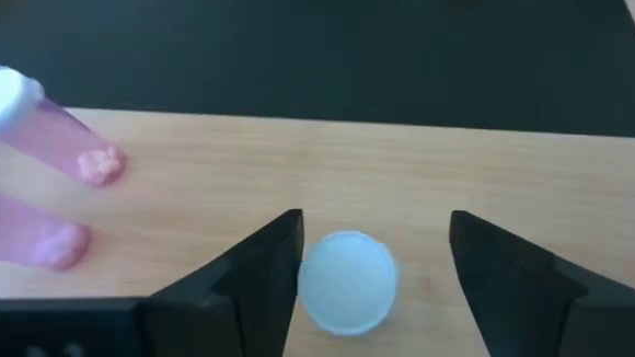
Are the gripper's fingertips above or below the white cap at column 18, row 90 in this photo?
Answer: below
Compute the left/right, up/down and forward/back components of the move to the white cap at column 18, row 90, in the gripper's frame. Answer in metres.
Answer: left 0.130 metres; up 0.037 metres; forward 0.032 metres
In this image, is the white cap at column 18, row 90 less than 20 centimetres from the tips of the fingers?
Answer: yes
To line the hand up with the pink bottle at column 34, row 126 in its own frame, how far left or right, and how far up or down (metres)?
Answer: left 0.130 metres; up 0.022 metres
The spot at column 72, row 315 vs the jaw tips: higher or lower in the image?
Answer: lower
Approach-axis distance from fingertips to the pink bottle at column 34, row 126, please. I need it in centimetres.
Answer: 3.5 centimetres
